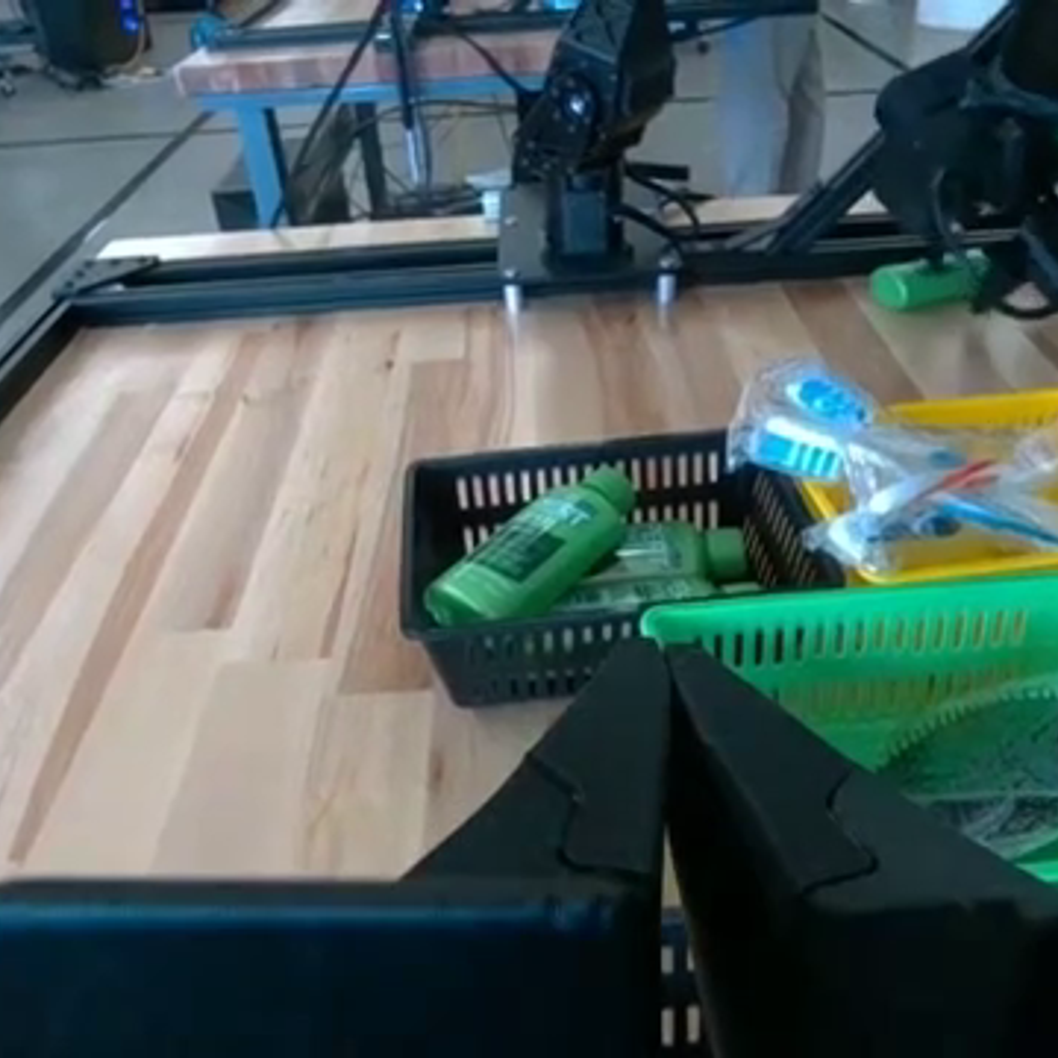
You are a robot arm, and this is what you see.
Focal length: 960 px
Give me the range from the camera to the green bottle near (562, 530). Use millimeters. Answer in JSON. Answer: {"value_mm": 367}
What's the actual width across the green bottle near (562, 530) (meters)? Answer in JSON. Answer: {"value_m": 0.03}
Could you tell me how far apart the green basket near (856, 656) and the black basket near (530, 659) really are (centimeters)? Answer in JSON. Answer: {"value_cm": 12}
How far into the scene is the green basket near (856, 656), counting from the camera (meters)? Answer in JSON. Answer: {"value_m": 0.34}
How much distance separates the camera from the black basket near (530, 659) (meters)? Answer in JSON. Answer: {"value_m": 0.35}
